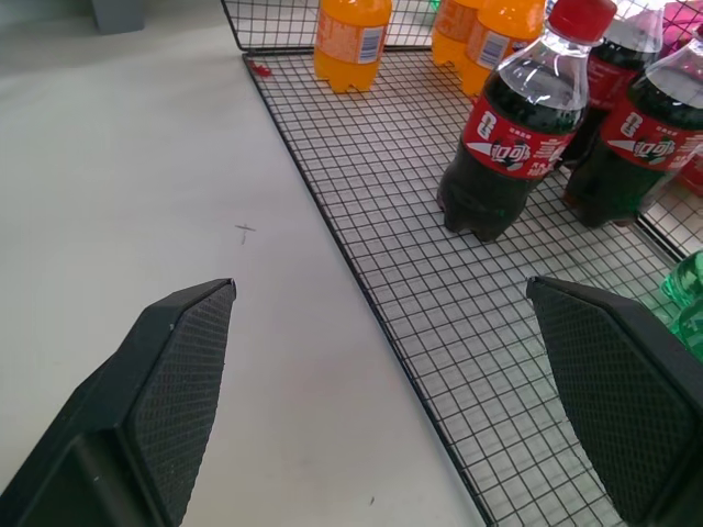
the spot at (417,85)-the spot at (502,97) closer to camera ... the spot at (502,97)
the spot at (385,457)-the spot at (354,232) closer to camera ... the spot at (385,457)
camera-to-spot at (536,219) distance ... 0.35 metres
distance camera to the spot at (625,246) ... 0.34 metres
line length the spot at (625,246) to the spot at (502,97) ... 0.19 metres
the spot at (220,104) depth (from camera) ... 0.36 metres
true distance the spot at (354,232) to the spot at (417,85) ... 0.23 metres
